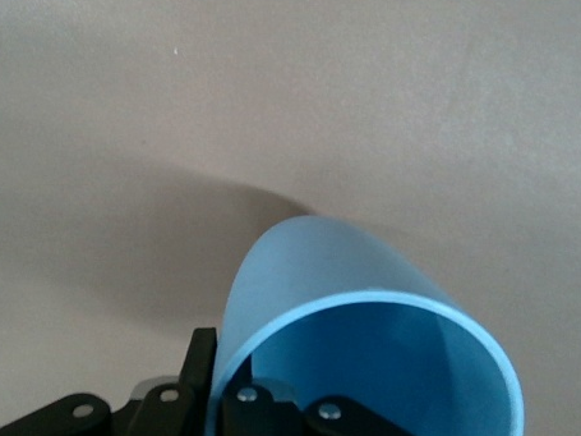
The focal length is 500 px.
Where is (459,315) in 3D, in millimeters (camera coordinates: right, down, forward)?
(39, 23, 120)

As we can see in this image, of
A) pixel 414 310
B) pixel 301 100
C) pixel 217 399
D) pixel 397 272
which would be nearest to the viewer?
pixel 217 399

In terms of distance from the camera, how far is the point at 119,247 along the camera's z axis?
22.6cm

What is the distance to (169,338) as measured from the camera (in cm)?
24.0

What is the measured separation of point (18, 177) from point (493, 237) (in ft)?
0.728

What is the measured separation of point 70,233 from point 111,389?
0.271ft

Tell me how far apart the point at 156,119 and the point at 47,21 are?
6.1cm

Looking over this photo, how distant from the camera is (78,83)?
0.672 feet

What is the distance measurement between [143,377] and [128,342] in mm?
21

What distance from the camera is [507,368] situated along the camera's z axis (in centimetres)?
12.7

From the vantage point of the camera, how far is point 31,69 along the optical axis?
201 mm

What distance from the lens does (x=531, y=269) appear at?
9.80 inches

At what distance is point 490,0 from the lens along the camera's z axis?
8.41 inches

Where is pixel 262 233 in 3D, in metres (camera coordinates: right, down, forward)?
(-0.013, 0.007, 0.229)

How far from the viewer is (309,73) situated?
0.214 meters

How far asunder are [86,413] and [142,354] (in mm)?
135

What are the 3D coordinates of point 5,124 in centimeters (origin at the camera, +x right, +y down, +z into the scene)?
(-12.5, -4.1, 20.6)

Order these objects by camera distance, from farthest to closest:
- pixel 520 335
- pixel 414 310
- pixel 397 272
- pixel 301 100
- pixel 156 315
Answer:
pixel 520 335, pixel 156 315, pixel 301 100, pixel 414 310, pixel 397 272

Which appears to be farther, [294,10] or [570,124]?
[570,124]

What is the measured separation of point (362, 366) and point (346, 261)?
0.069 metres

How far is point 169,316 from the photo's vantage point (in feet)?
0.779

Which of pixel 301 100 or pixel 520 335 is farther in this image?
pixel 520 335

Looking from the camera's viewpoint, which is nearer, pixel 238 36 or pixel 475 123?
pixel 238 36
